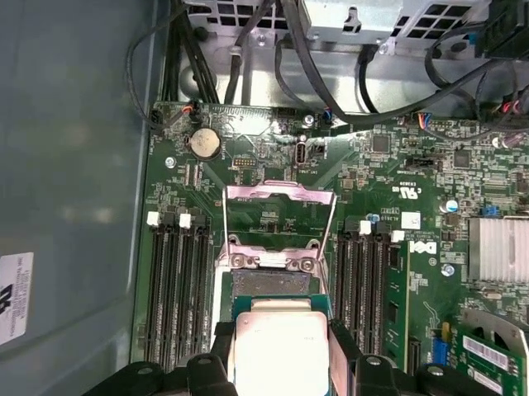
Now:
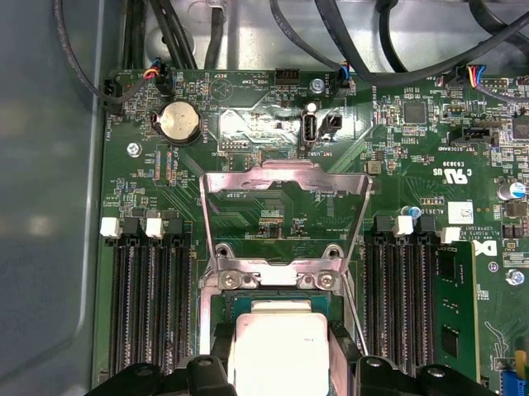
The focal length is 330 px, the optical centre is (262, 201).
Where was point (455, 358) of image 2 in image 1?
[394, 323]
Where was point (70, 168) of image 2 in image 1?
[128, 175]
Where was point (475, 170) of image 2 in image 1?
[424, 189]
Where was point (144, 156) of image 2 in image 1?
[177, 167]
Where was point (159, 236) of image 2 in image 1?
[188, 227]
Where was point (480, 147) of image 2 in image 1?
[428, 172]
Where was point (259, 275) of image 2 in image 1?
[258, 258]
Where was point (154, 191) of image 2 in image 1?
[184, 194]
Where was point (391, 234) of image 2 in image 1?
[356, 233]
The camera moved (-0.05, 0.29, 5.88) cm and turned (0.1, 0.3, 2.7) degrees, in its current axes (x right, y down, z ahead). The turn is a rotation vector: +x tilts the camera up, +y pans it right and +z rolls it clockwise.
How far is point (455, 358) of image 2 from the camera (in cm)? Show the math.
In image 1: (394, 323)
Lens distortion: small
With the camera's turn undone = (394, 323) rotated by (-0.1, -0.3, -2.7) degrees = (398, 317)
Shift in x = 398 - 455 = -57 px
Pixels from centre = 398 - 262 = 136 px
Depth = (focal length * move right - pixels from centre * move ahead) / shift = (330 * (-0.05) - 136 * 5.88) / (-57) = (-16.5 - 799.68) / (-57) = -816.18 / (-57) = 14.3 cm
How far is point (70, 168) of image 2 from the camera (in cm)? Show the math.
In image 1: (128, 175)
Lens distortion: small
With the camera's turn undone = (128, 175) rotated by (-0.1, -0.3, -2.7) degrees = (125, 182)
Shift in x = 125 - 70 = 55 px
Pixels from centre = 125 - 262 = -137 px
Depth = (focal length * move right - pixels from centre * move ahead) / shift = (330 * (-0.05) - (-137) * 5.88) / 55 = (-16.5 - (-805.56)) / 55 = 789.06 / 55 = 14.3 cm
